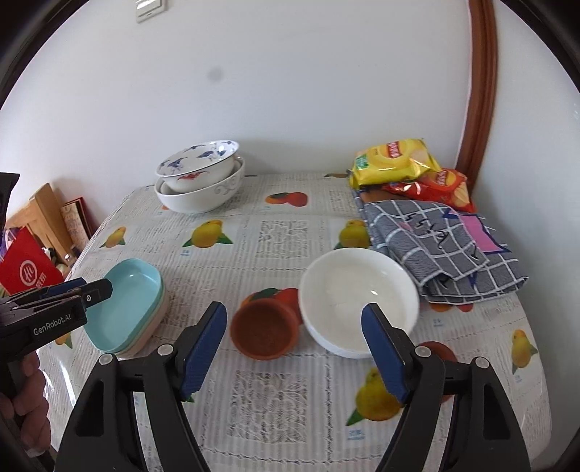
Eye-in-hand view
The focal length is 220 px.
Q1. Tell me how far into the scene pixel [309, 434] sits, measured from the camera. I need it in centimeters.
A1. 16 centimeters.

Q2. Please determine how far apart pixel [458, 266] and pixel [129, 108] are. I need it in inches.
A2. 31 inches.

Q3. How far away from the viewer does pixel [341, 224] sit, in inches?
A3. 14 inches.

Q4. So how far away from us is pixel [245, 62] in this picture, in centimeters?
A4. 35 centimeters.

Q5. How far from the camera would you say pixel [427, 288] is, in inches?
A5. 10 inches.

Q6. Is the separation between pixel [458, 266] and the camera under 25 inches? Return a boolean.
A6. True

